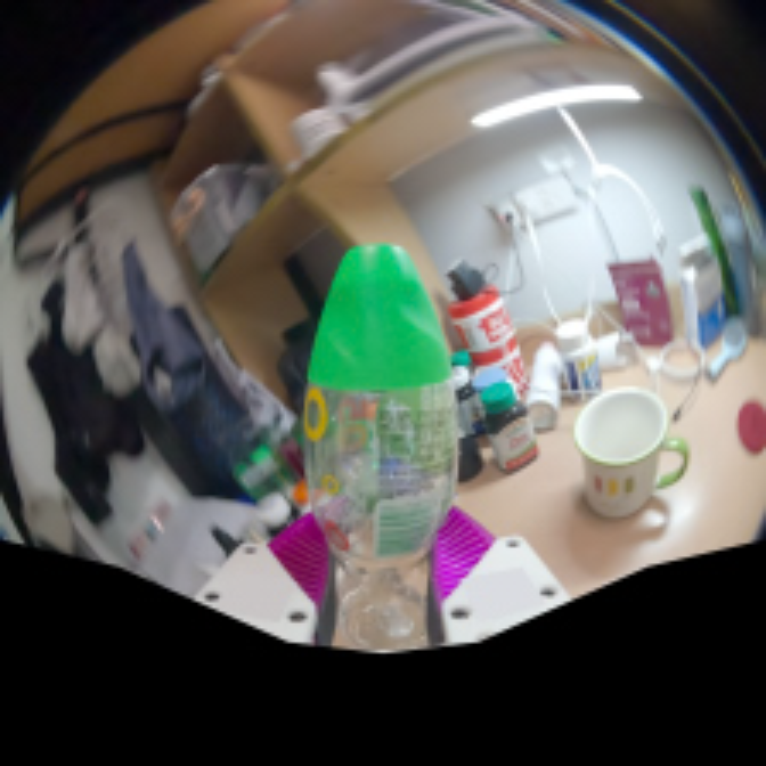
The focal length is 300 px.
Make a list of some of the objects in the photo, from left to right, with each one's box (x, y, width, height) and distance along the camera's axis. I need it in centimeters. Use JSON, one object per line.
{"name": "dark clothing", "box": [123, 243, 127, 256], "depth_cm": 41.0}
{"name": "white power strip", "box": [516, 178, 62, 44], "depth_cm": 44.6}
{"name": "white mug", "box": [574, 386, 117, 130], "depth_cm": 23.1}

